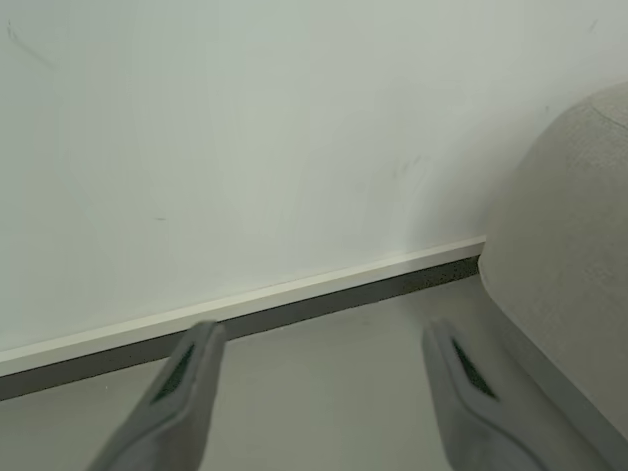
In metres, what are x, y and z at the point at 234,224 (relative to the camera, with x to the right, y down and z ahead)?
(-0.086, -0.011, 0.532)

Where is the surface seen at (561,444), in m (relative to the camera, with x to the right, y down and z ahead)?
(0.264, 0.222, 0.493)

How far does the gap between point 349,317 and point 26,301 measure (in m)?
0.386

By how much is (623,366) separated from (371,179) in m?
0.314

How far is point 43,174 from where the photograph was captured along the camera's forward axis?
1.395 ft

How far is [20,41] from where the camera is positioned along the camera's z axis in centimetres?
37.0

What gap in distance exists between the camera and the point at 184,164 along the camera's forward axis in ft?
1.553

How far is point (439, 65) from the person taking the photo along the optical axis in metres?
0.525

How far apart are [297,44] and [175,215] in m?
0.199

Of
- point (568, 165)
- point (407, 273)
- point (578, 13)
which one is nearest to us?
point (568, 165)

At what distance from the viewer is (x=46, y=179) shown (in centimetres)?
42.8

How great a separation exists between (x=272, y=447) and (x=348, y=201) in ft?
0.949

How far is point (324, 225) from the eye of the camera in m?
0.581

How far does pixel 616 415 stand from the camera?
1.352ft

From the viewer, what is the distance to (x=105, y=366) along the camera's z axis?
22.06 inches

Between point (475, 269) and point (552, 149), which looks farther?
point (475, 269)

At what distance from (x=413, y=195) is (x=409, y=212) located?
0.079ft

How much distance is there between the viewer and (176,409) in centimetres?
8.1

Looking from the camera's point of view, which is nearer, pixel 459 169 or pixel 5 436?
pixel 5 436

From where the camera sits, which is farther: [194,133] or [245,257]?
[245,257]

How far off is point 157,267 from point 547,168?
1.318ft

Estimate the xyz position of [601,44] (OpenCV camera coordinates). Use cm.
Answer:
(33.8, -22.4, 59.4)

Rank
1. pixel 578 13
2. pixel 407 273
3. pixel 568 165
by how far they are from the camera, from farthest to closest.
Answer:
pixel 407 273 > pixel 578 13 > pixel 568 165
